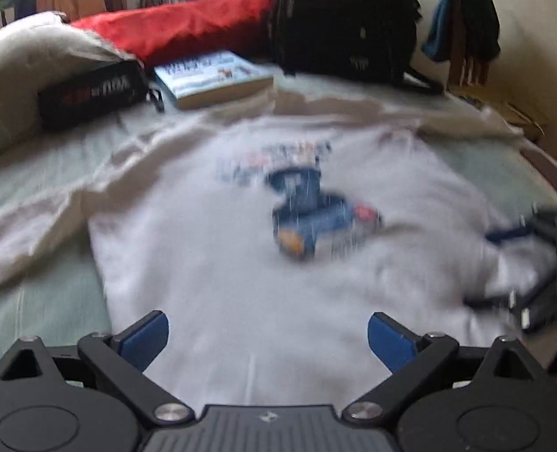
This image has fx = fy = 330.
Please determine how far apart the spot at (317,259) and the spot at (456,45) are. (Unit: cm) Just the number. 130.1
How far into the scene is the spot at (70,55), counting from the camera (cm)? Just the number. 47.6
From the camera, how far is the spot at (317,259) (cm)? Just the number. 26.3
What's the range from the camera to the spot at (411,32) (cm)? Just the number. 65.6
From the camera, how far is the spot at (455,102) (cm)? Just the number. 66.3
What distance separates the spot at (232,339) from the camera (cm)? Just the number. 20.5
